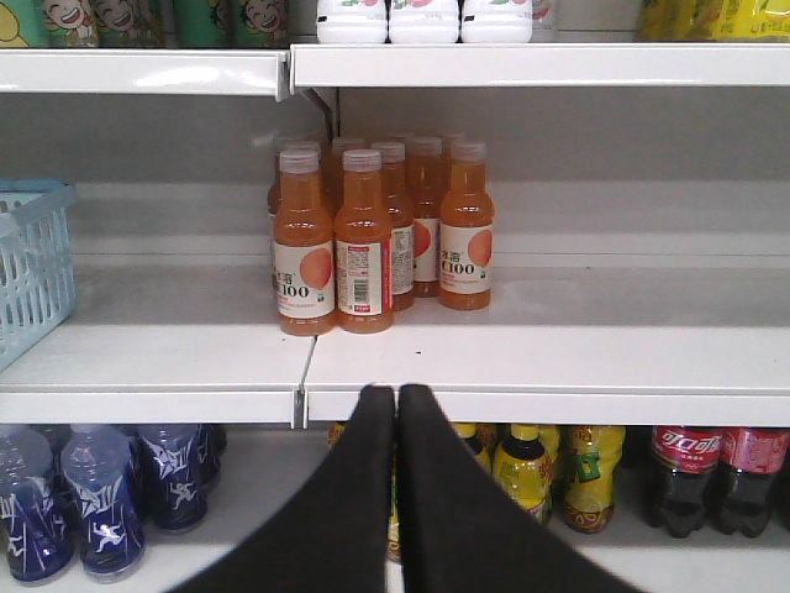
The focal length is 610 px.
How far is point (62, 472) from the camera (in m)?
0.716
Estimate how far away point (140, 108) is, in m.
0.816
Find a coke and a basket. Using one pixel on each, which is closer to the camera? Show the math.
Coke: at (684, 451), depth ≈ 74.1 cm
Basket: at (37, 268), depth ≈ 63.4 cm
Compare the depths: 63.4 < 74.1
Closer to the camera: basket
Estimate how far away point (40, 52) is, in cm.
46.0
